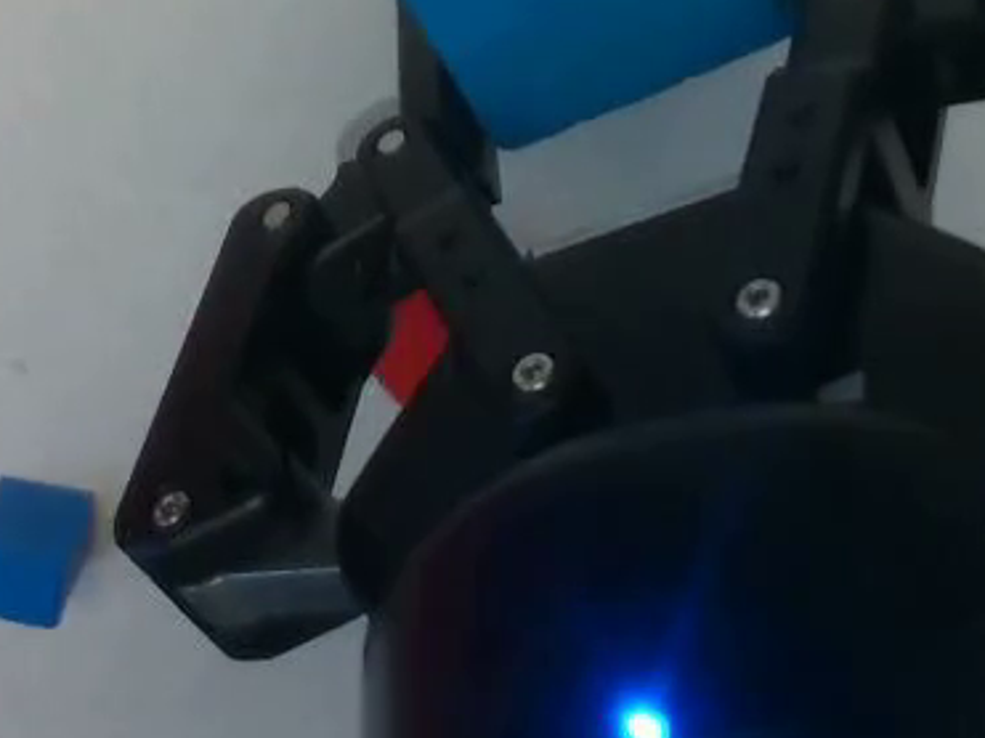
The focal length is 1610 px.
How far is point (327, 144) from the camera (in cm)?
41.1
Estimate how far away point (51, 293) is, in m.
0.447
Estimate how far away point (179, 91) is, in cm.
40.8
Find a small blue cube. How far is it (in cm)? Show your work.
Location: (33, 532)
Edges: (13, 619), (43, 484)
Span in pixels = √((43 − 13)² + (619 − 484)²) = 138 px
Physical span ≈ 3.9 cm
Depth = focal length × physical span / span in pixels = 1610 × 3.9 / 138 = 45.5 cm
